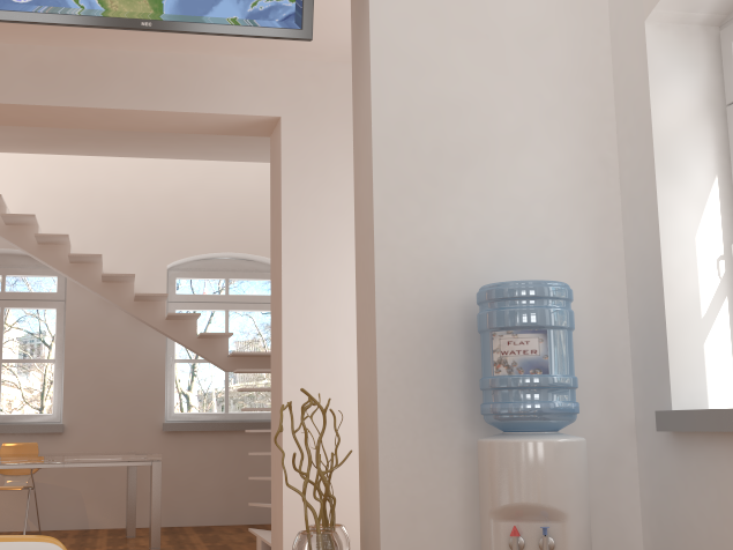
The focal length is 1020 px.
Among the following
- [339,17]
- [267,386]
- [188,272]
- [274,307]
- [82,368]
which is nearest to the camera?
[339,17]

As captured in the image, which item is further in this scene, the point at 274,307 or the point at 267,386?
the point at 267,386

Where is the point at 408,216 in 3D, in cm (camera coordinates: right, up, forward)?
(17, 25, 430)

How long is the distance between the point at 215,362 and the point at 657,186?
6.17 meters

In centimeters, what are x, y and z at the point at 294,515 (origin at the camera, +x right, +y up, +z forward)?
(-45, -150, 643)

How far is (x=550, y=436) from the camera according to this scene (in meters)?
3.87

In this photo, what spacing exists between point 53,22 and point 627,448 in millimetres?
2934

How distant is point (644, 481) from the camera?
432 centimetres

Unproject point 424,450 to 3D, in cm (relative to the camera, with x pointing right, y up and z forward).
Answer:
(23, -71, 417)

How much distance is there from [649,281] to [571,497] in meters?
1.02

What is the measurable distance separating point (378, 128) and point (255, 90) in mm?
2644

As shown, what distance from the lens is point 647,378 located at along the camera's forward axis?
14.1 ft

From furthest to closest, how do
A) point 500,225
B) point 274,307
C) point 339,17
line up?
point 274,307 → point 339,17 → point 500,225

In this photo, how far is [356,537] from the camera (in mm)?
6504

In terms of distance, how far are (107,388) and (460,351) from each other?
6567 millimetres

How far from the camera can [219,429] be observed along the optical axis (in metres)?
10.2

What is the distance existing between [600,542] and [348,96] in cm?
366

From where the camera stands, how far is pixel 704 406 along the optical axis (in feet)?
13.6

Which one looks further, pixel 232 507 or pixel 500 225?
pixel 232 507

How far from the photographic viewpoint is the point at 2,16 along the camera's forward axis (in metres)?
3.95

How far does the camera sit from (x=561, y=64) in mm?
4575

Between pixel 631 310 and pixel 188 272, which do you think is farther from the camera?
pixel 188 272

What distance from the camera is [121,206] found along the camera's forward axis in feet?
34.0
